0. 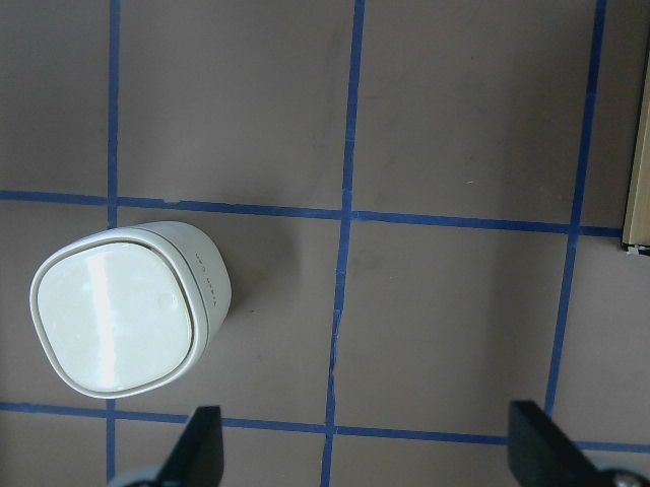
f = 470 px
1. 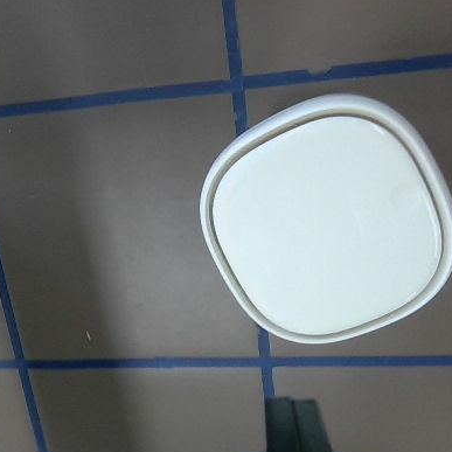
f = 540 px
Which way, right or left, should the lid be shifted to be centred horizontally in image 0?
right
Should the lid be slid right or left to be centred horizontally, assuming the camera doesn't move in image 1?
left
